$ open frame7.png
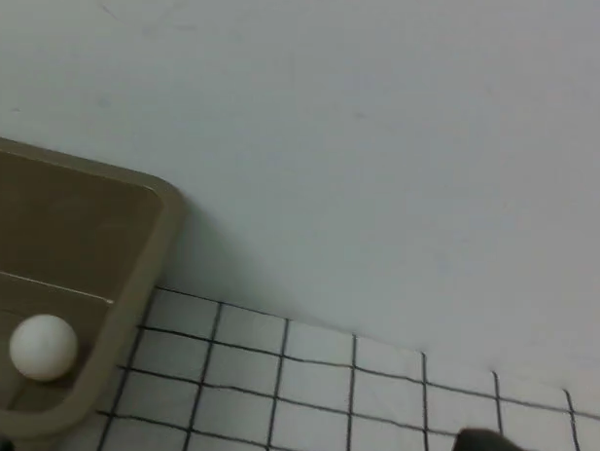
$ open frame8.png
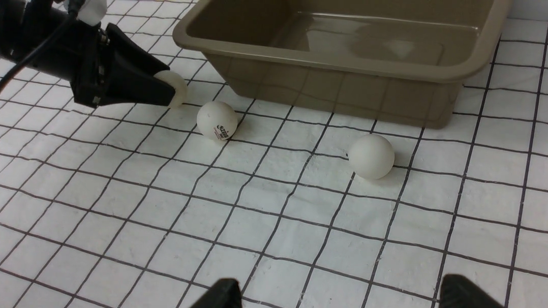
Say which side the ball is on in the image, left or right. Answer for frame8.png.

Right.

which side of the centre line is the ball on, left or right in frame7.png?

Left.

